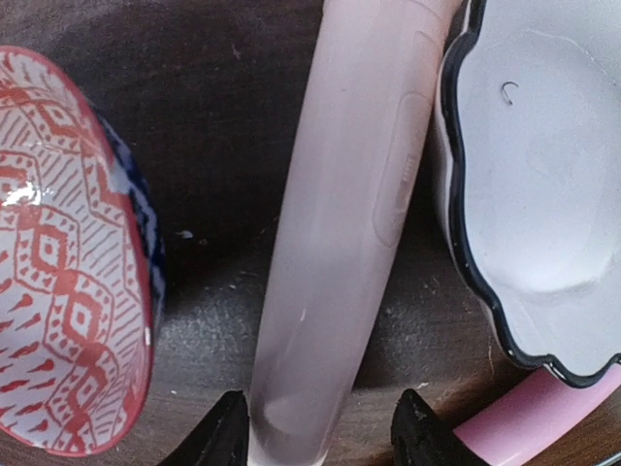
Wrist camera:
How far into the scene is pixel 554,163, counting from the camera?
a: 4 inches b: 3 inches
a
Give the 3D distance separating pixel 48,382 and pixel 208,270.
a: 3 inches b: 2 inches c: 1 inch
a
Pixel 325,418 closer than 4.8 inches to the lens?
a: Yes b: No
a
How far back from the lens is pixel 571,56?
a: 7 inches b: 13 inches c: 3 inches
c
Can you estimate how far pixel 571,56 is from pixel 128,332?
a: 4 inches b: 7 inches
b
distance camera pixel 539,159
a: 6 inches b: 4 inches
b
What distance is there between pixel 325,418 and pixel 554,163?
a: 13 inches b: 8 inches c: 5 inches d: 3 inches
c
